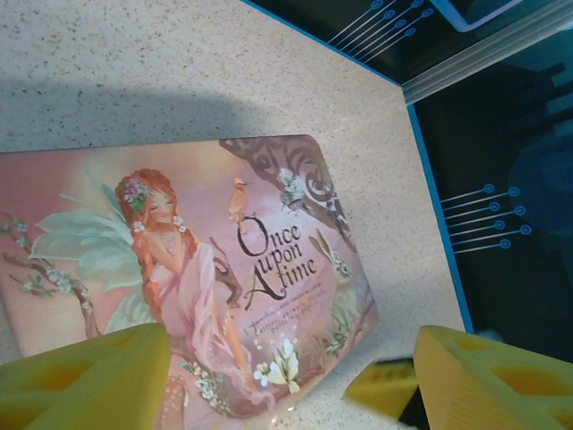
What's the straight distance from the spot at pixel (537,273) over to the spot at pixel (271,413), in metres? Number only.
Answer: 0.623
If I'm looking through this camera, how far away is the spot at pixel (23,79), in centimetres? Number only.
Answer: 23.8
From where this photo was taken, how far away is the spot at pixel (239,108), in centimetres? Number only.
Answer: 37.9
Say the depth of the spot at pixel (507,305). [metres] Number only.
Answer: 0.657
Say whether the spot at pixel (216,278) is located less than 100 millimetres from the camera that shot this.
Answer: no
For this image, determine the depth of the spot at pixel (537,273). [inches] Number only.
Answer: 24.6
